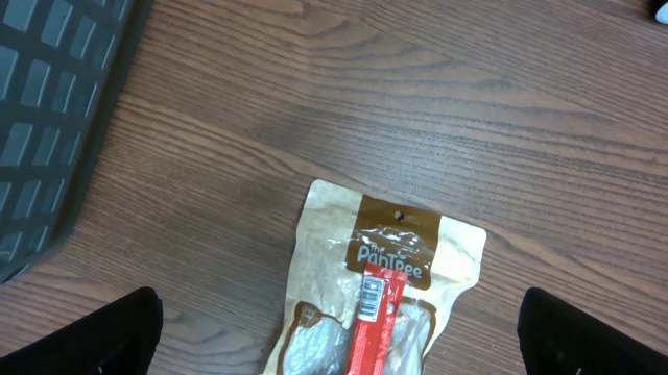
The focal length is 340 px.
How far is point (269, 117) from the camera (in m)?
0.286
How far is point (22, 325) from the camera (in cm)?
29.3
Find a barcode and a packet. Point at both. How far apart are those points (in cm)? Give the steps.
Barcode: at (372, 284), depth ≈ 25.8 cm
Packet: at (358, 229), depth ≈ 27.0 cm
Offset in the image plane ≈ 4.2 cm
Depth offset = 27.0 - 25.8 = 1.2 cm
Distance = √(offset in the image plane² + depth offset²) = √(4.2² + 1.2²) = 4.4 cm
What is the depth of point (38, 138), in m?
0.203
